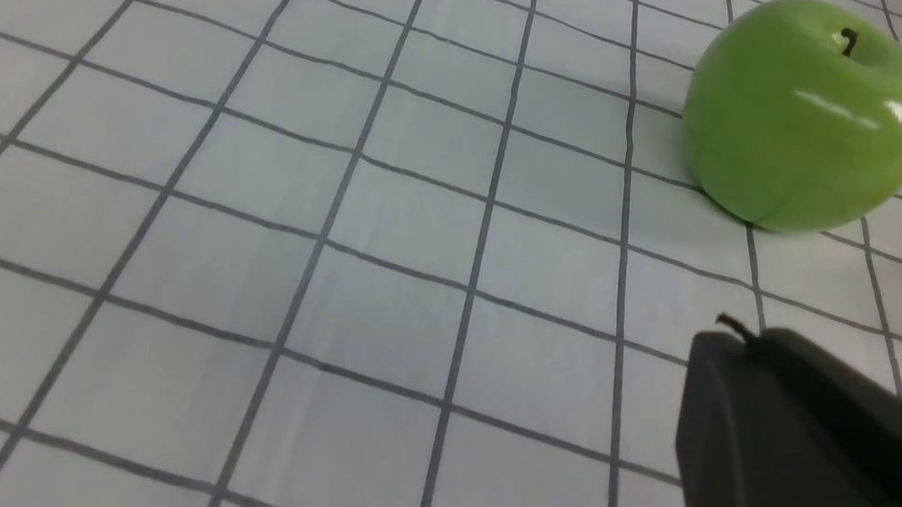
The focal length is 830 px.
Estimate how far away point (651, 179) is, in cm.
30.6
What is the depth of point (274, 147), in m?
0.27
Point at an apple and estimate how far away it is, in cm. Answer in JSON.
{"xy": [808, 113], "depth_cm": 26.1}
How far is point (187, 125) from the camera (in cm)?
26.4
